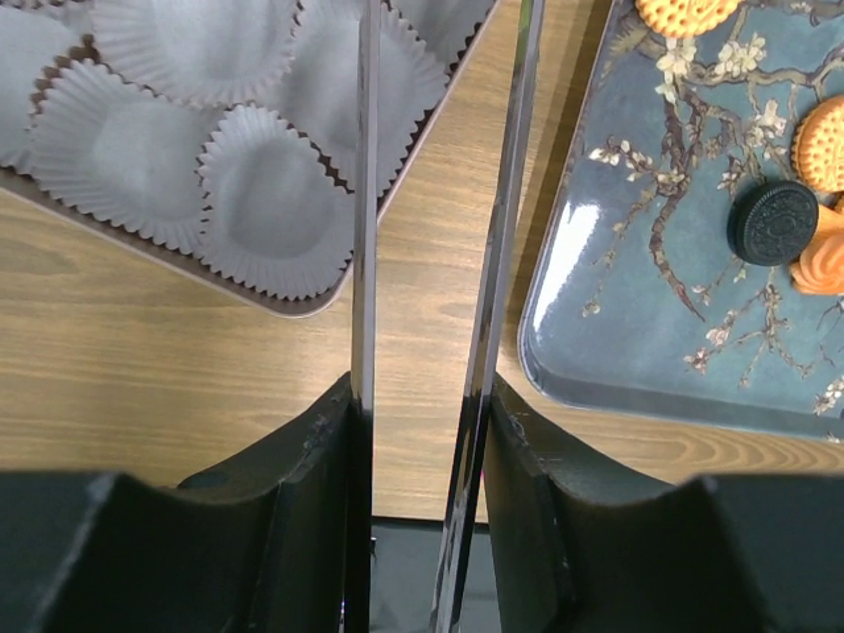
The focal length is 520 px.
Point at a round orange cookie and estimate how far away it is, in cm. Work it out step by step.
Location: (819, 141)
Opposite edges: (818, 106), (818, 190)
Apparent size = 190 − 106 = 84 px
True size ≈ 4.2 cm
Depth = focal length × true size ÷ apparent size = 520 × 4.2 ÷ 84 = 26.0 cm
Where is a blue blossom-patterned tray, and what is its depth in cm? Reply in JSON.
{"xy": [646, 322], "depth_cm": 29.3}
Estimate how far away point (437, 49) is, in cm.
20.3
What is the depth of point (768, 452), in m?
0.354
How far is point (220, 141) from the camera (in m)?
0.204
